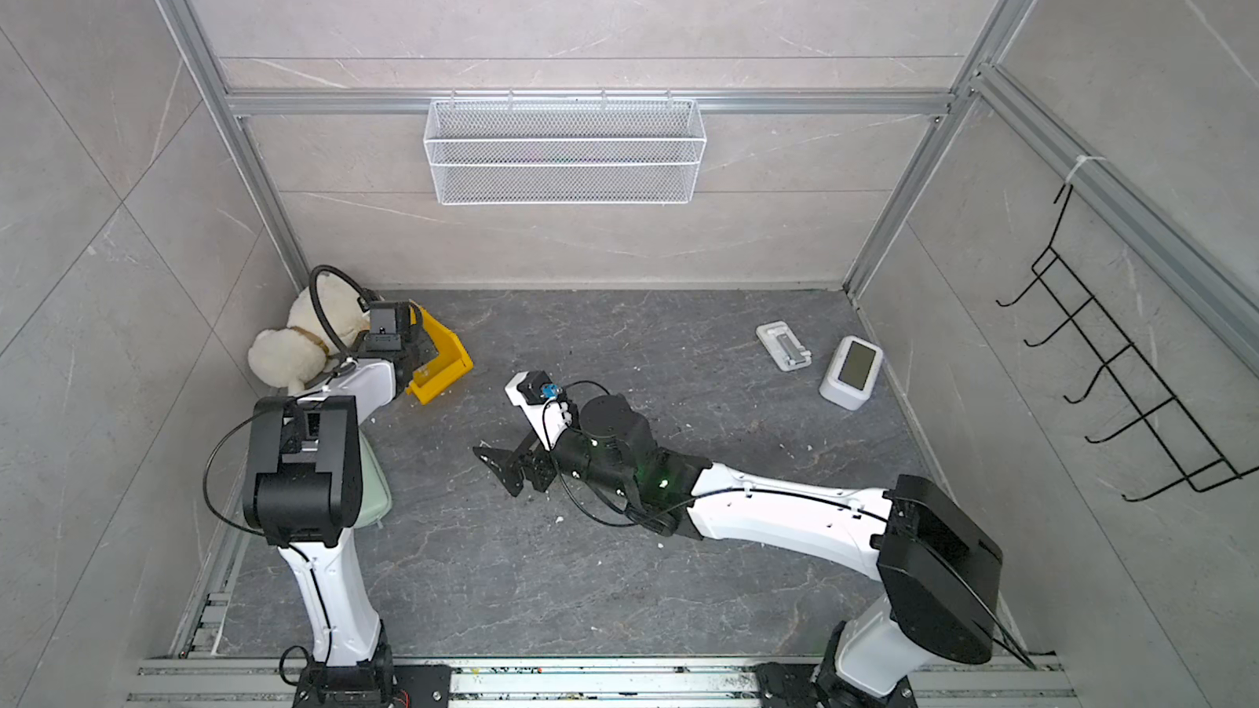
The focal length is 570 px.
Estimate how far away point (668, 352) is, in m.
1.127
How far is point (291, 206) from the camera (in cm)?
111.4
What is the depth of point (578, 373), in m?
1.094
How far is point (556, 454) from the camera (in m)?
0.677
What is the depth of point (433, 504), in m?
0.925
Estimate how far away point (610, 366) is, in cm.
110.7
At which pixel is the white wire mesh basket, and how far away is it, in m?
(485, 158), 0.905 m
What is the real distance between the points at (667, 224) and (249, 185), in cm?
78.5
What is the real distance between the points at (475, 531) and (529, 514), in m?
0.089
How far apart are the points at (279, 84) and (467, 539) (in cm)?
78.9
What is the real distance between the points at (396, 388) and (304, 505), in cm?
25.6
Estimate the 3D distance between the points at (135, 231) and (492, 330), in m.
0.603
